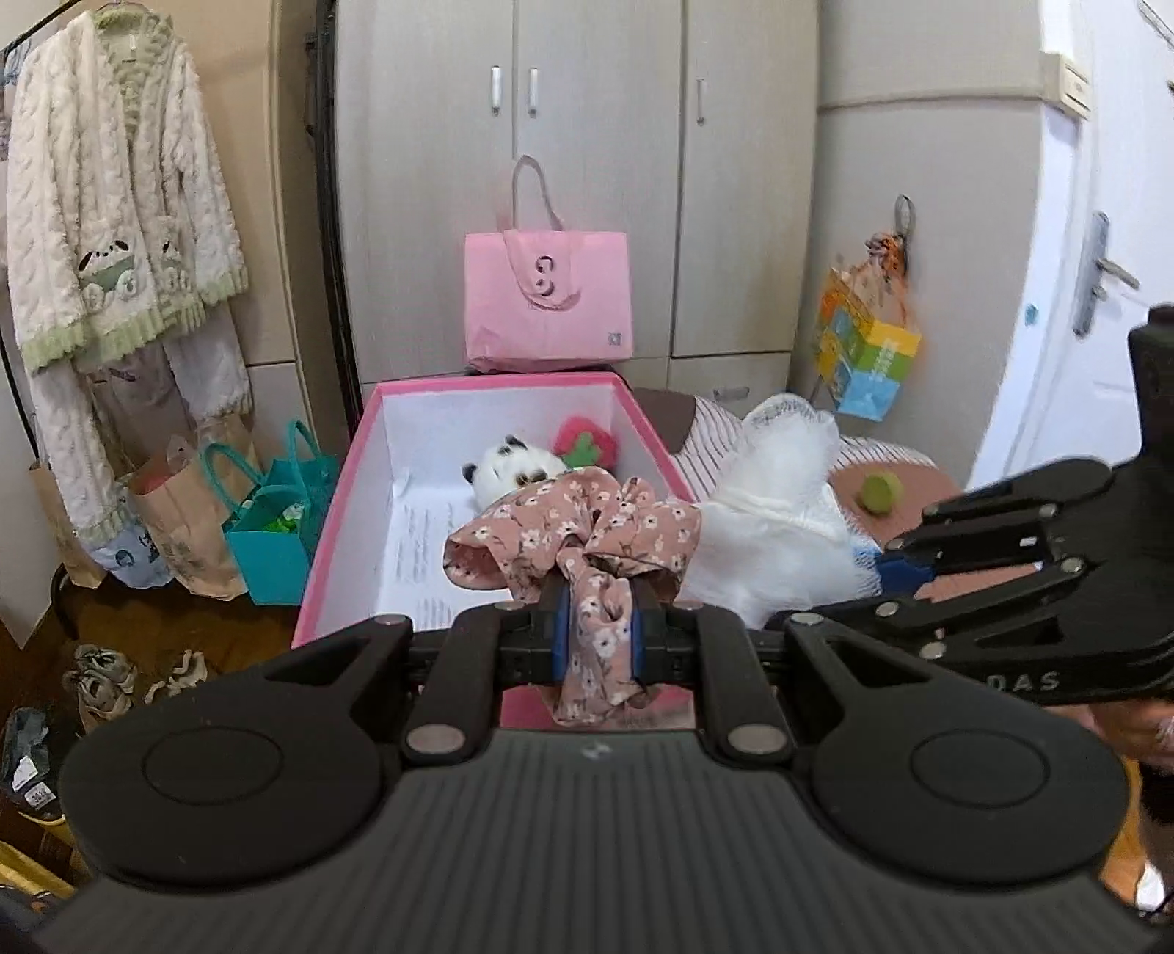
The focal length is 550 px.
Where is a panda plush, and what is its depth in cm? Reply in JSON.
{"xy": [514, 470], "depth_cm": 39.2}
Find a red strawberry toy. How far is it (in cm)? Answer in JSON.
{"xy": [588, 441], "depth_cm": 43.8}
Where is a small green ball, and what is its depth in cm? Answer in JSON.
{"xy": [879, 492], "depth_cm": 47.0}
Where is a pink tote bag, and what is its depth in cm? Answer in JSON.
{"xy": [547, 294], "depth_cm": 98.9}
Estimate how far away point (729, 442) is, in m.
0.648
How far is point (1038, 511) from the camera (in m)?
0.153
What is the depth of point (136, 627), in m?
1.002
